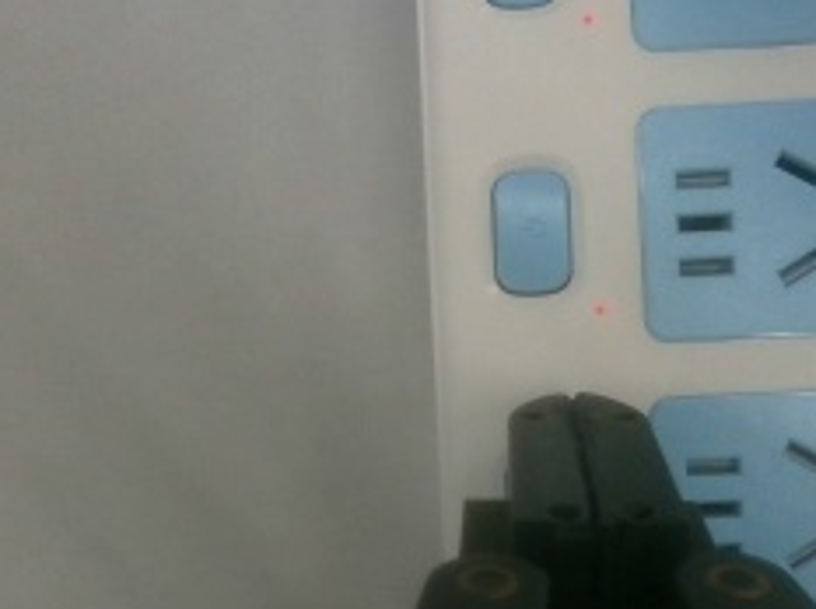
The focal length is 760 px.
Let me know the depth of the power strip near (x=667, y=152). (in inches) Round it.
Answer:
4in
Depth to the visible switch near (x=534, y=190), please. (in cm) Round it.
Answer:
11cm
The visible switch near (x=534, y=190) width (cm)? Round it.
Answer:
1cm
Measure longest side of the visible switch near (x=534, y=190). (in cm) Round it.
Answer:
2cm
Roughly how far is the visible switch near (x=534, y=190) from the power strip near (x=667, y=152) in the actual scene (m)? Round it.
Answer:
0.02m
